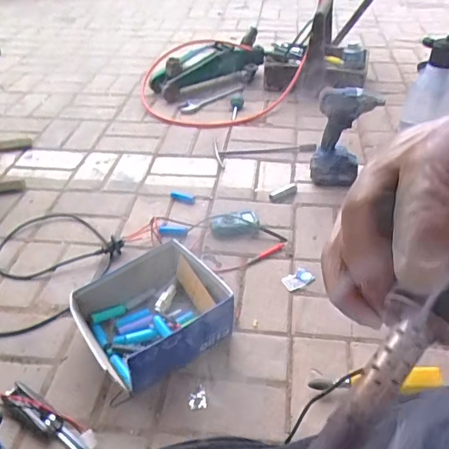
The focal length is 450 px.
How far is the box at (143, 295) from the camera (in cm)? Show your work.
Edge pixels: (91, 351), (220, 277)
Real size ≈ 25.9 cm
Size in the image = √((220 - 91)² + (351 - 277)²) = 149 px
Distance from the camera = focal length × real size / size in the image = 450 × 25.9 / 149 = 78.2 cm
